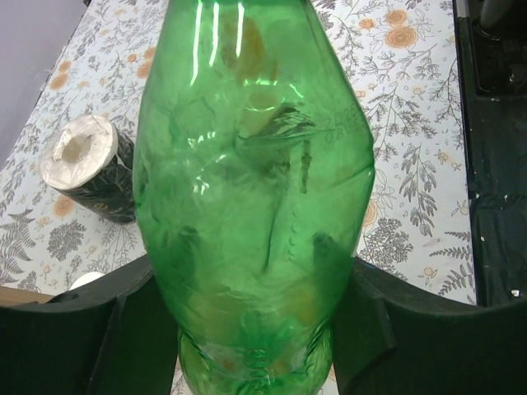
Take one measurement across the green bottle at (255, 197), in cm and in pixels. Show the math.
True size ≈ 5.6 cm
Endpoints: (135, 197), (368, 197)
Size in the image = 368 − 135 = 233 px
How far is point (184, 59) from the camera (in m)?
0.06
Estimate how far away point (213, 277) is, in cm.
6.8
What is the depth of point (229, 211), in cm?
6.4
